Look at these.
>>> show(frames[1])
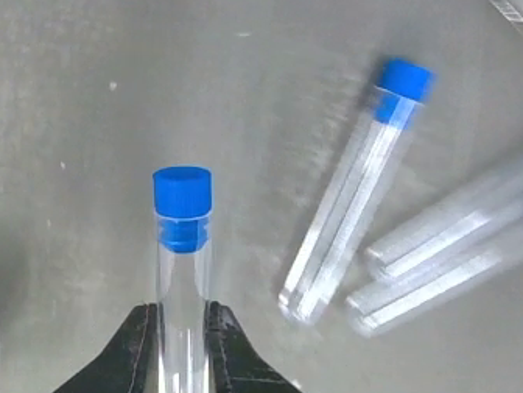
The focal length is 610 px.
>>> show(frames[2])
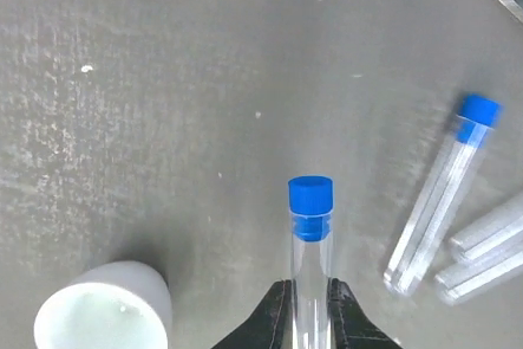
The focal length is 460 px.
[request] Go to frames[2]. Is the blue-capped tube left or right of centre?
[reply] Right
